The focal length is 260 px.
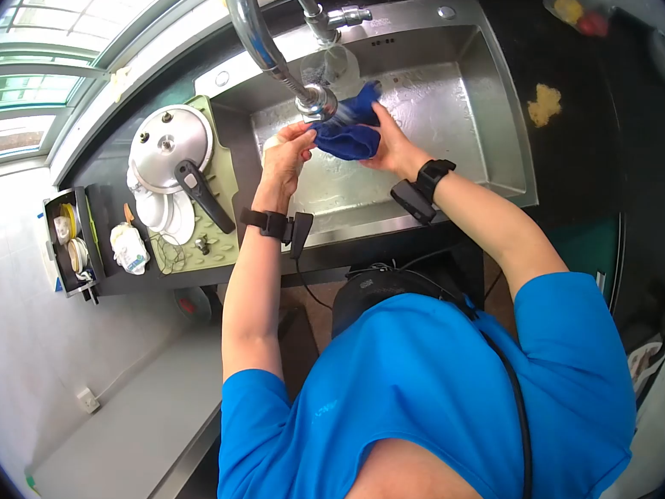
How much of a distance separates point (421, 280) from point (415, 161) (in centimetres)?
19.9

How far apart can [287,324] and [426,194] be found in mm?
1245

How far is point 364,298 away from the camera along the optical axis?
0.45m

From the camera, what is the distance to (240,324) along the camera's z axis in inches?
12.53

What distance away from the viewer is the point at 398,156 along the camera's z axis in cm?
38.2

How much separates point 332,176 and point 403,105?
0.859 feet

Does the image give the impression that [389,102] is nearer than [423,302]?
No

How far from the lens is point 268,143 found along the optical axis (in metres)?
0.39

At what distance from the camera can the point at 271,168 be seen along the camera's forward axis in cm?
35.6

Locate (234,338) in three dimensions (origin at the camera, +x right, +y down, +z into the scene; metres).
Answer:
(-0.128, 0.116, 0.312)

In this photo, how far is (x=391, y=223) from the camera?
498 mm

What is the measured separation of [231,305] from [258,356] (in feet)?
0.26

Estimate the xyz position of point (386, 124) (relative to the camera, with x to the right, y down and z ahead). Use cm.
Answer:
(8.8, -20.4, 38.8)

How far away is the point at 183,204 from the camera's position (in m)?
0.55

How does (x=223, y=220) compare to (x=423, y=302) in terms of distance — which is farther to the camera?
(x=223, y=220)

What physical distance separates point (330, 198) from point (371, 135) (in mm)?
307

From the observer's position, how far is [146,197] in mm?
515

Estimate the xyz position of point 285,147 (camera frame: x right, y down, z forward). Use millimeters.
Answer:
(-70, -150, 363)

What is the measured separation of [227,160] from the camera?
1.700 ft

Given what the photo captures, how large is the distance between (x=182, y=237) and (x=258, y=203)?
35.0 cm
